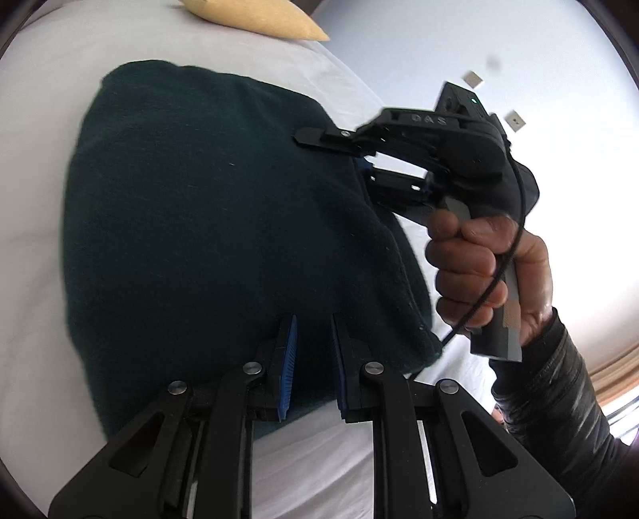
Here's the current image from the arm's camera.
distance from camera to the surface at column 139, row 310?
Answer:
roughly 3 inches
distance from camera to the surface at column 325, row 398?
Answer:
roughly 4 inches
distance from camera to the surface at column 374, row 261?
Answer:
roughly 6 inches
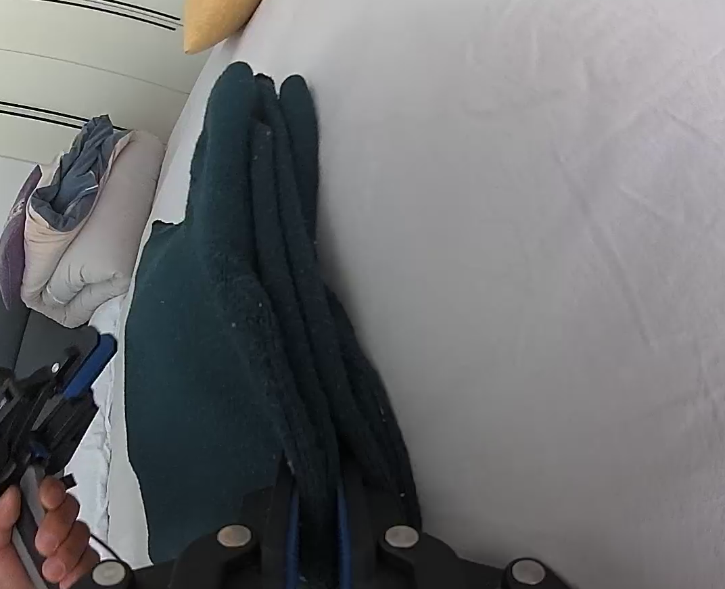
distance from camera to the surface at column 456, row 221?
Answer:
roughly 4 inches
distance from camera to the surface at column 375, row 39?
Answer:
roughly 7 inches
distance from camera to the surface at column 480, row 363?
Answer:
roughly 4 inches
